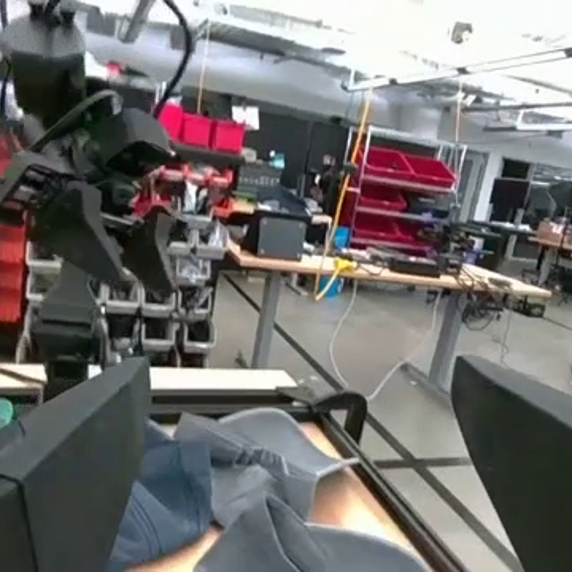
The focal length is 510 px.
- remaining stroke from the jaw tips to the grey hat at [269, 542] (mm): 246
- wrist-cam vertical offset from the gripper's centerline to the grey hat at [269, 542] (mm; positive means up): -310
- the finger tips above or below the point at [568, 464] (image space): above
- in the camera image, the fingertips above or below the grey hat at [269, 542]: above
